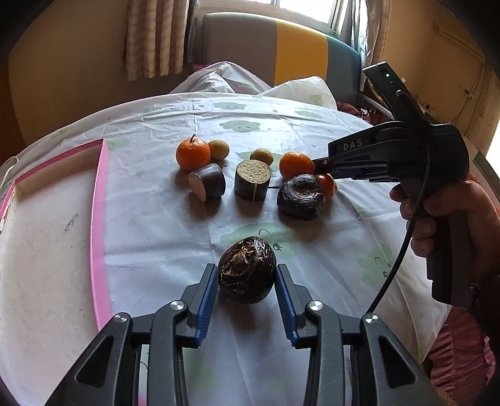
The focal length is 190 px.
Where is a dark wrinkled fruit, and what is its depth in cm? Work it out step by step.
Position in the image: (247, 265)
Edges: (226, 293), (271, 248)
Size in pixels = sqrt((271 - 226)^2 + (293 - 248)^2) = 64 px
True size ≈ 4.0 cm
Depth = focal length * true size / size in pixels = 190 * 4.0 / 64 = 11.9 cm
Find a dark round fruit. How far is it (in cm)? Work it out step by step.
Position in the image: (301, 196)
Edges: (282, 185), (322, 206)
Size in pixels = sqrt((322 - 282)^2 + (206 - 185)^2) = 45 px
True size ≈ 4.2 cm
Depth = focal length * true size / size in pixels = 190 * 4.2 / 45 = 17.7 cm
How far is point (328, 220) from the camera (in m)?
0.184
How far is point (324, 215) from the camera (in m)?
0.187
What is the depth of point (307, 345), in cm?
6.2
